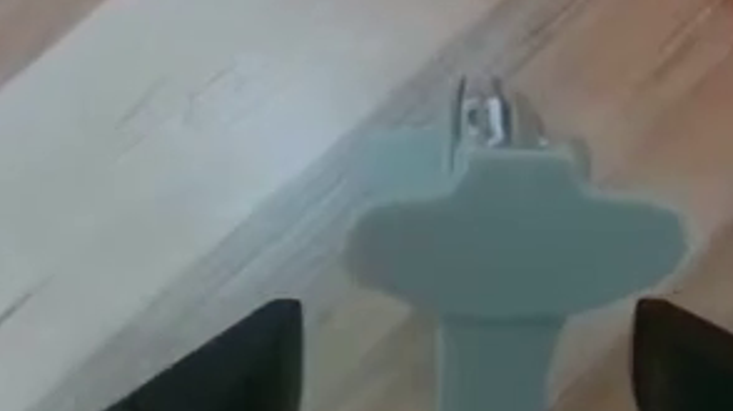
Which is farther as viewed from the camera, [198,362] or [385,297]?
[385,297]

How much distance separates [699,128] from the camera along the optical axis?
130mm

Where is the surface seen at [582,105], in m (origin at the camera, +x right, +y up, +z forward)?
(0.036, 0.016, 0.131)

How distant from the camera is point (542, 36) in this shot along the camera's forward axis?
13.3cm

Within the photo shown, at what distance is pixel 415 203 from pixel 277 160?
4.5 centimetres

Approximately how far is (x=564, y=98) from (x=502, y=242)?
48mm

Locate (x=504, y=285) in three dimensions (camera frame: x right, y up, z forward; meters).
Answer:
(0.016, -0.009, 0.094)

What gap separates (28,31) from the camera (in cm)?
13.6

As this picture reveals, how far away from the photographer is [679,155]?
13.0cm

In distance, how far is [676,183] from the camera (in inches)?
5.10

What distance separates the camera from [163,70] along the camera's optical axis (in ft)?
0.440

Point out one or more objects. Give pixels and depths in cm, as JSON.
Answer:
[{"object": "grey stapler remover", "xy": [509, 265], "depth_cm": 9.3}]

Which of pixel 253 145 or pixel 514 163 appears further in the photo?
pixel 253 145

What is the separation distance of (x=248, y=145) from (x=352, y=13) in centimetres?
2.8

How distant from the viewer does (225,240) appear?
13.1 centimetres

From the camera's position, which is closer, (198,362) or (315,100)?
(198,362)

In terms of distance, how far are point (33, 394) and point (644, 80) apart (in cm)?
11.0

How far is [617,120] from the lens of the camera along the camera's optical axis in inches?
5.15
